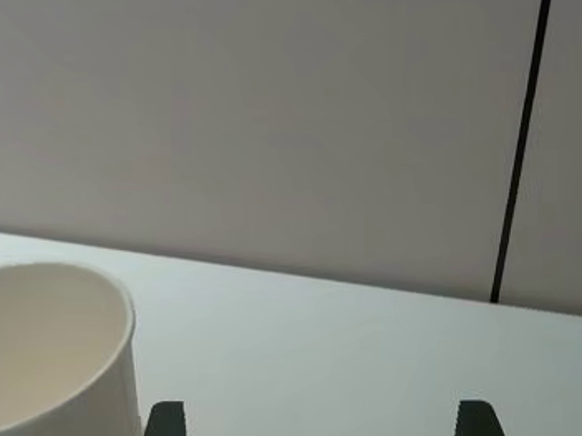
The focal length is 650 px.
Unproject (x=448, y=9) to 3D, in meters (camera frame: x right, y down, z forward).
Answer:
(0.076, -0.100, 0.326)

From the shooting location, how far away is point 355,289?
41.4 cm

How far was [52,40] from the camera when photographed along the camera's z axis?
15.44 inches

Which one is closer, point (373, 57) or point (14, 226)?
point (373, 57)

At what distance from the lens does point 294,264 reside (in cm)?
43.3

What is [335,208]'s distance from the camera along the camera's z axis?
0.40 meters

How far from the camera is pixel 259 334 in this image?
379 mm

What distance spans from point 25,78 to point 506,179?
0.29 metres

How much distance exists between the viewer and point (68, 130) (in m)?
0.42

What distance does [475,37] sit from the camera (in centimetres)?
33.0

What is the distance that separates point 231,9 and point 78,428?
0.784 ft

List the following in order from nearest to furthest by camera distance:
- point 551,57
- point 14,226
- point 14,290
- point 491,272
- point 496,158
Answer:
1. point 14,290
2. point 551,57
3. point 496,158
4. point 491,272
5. point 14,226

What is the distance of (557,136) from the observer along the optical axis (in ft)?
1.13

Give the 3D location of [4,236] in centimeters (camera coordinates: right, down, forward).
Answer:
(-21.3, 1.4, 48.0)

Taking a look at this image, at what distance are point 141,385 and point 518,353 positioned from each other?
0.686 ft

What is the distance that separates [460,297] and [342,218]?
91 mm

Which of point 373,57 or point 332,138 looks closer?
point 373,57

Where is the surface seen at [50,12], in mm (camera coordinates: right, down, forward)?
(-138, -117, 383)

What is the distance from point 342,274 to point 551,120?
0.16 meters

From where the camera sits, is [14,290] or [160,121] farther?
[160,121]

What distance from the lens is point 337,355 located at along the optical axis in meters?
0.36

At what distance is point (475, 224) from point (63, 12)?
26.6cm

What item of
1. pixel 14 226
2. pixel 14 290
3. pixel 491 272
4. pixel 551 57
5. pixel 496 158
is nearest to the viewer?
pixel 14 290
